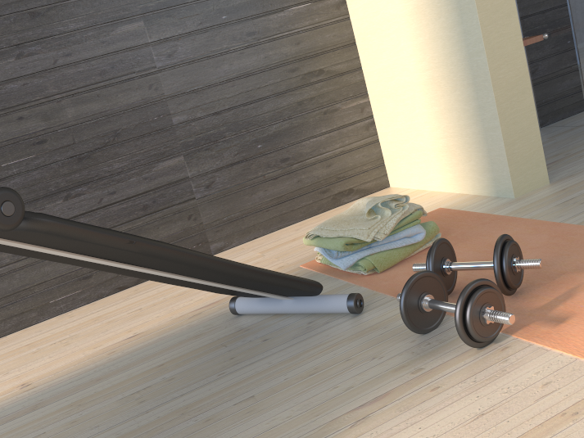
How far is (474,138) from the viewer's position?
3138mm

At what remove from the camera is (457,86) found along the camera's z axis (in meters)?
3.12

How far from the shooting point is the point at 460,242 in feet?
8.79

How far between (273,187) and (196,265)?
1767 millimetres

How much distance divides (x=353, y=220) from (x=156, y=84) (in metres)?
1.13

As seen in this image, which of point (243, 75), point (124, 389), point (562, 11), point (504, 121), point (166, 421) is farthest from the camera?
point (562, 11)

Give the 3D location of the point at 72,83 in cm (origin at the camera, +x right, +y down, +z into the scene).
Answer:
(-93, -58, 304)

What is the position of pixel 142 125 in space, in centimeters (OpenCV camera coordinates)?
(-66, -42, 320)

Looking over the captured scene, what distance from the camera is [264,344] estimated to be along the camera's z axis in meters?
2.24

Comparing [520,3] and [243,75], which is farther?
[520,3]

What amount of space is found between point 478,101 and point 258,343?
146 centimetres

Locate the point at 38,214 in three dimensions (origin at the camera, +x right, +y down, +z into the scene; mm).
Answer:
(-499, -10, 1405)

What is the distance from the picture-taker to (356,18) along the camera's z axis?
3.58 meters

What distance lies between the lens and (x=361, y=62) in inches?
145

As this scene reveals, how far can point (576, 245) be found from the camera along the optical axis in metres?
2.37

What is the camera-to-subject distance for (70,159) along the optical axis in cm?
307

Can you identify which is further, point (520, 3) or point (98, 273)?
point (520, 3)

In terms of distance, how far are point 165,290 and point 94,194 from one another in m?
0.52

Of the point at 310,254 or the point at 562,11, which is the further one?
the point at 562,11

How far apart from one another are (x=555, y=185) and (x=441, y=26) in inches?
32.0

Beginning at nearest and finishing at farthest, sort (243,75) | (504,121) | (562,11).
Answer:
(504,121)
(243,75)
(562,11)

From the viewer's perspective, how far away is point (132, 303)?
3003mm

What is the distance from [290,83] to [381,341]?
1791 millimetres
